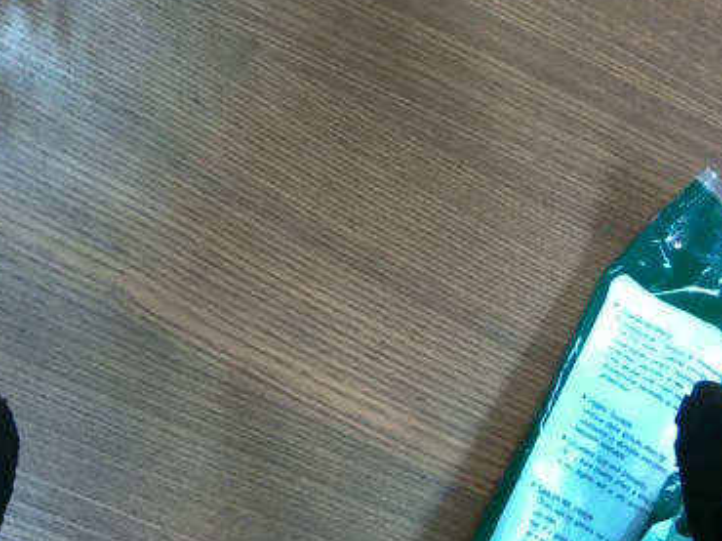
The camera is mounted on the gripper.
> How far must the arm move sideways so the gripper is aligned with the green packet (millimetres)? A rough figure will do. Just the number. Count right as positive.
134
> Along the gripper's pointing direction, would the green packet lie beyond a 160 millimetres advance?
No
